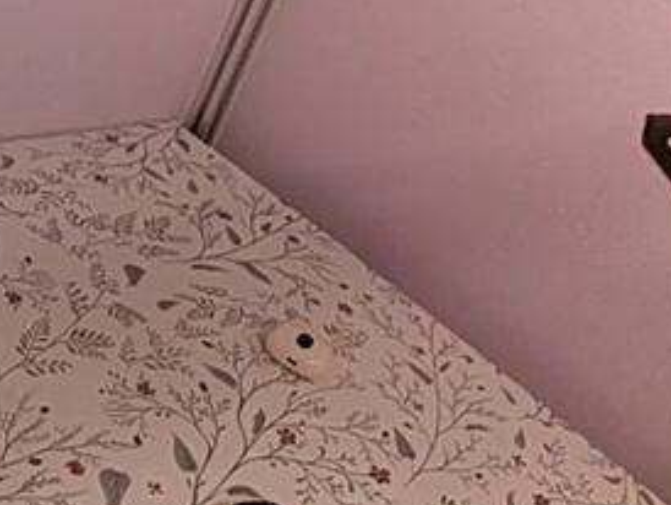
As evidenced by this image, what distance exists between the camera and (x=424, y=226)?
0.878 meters

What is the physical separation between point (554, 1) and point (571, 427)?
0.420 metres

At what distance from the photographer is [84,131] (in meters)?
0.814

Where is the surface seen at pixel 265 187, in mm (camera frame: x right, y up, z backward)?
(-80, 75, -960)

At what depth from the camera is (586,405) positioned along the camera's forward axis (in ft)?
2.705

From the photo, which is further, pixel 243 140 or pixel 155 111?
pixel 243 140

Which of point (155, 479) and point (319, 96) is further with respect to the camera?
point (319, 96)

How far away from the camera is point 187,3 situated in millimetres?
832

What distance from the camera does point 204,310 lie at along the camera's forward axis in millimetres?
654

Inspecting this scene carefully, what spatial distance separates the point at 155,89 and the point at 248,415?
43.9 centimetres

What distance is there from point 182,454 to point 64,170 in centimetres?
33.6

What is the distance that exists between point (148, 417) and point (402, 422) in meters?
0.225

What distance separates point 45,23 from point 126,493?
1.401ft

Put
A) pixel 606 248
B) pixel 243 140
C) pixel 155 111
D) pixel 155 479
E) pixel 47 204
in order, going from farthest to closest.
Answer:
pixel 243 140 → pixel 155 111 → pixel 606 248 → pixel 47 204 → pixel 155 479

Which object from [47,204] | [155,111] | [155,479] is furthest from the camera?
[155,111]

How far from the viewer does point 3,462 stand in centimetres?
43.2

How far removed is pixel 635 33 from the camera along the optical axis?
2.419 ft

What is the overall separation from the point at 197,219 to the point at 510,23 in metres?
0.361

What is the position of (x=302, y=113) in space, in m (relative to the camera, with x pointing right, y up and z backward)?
(-0.035, 0.153, -0.922)

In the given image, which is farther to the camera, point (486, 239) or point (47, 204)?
point (486, 239)

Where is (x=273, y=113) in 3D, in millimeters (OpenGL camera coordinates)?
(-69, 157, -938)

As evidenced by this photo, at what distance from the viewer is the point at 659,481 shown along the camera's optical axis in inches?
31.44

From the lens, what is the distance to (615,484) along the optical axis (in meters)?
0.740
